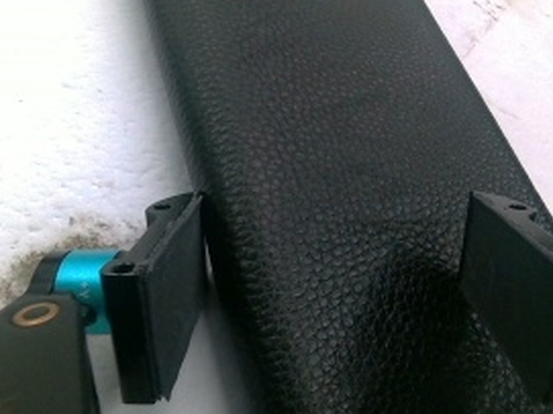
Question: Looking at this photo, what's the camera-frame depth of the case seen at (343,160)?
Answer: 4.2 inches

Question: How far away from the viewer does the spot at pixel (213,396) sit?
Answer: 3.5 inches

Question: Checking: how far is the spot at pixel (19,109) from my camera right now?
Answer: 4.5 inches

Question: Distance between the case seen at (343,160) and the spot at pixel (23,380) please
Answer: 3.1 inches

